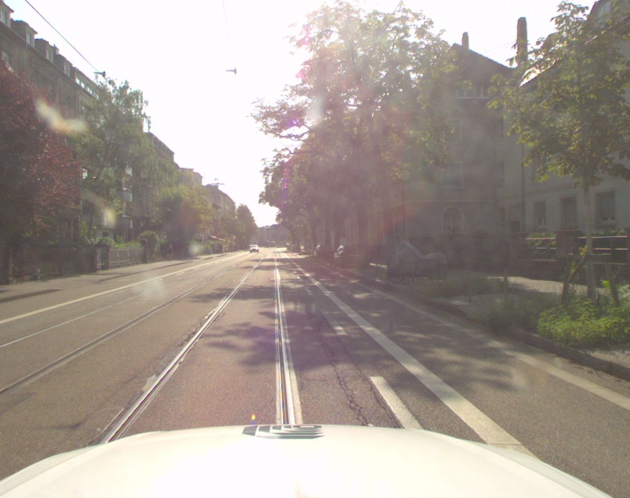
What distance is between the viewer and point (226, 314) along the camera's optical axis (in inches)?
418

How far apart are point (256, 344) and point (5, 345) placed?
4003 mm

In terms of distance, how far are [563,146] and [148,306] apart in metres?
9.68

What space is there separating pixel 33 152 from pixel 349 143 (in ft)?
52.4

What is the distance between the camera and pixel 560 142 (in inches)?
365

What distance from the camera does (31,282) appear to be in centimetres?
2017

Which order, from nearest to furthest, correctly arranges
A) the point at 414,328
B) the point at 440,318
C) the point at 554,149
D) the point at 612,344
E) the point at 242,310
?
the point at 612,344, the point at 554,149, the point at 414,328, the point at 440,318, the point at 242,310

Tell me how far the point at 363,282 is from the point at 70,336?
43.8ft

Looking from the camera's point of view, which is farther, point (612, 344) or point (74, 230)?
point (74, 230)

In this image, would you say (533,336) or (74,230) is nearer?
(533,336)

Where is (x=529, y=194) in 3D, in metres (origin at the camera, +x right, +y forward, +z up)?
(12.48, 29.88, 3.20)

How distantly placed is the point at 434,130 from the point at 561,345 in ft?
55.6

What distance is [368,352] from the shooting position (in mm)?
6811

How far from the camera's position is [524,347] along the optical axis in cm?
750

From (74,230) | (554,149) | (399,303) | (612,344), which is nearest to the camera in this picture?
(612,344)

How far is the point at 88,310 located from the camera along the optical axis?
1158 cm

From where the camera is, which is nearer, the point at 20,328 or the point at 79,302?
the point at 20,328

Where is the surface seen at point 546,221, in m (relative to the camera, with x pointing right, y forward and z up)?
(12.83, 28.51, 1.54)

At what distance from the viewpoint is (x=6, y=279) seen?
61.1ft

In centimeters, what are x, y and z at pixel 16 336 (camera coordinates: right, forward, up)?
(-529, 815, -152)

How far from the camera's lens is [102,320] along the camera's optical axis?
9921 mm

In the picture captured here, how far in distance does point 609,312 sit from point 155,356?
21.6ft

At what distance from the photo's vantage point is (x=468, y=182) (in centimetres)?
3358
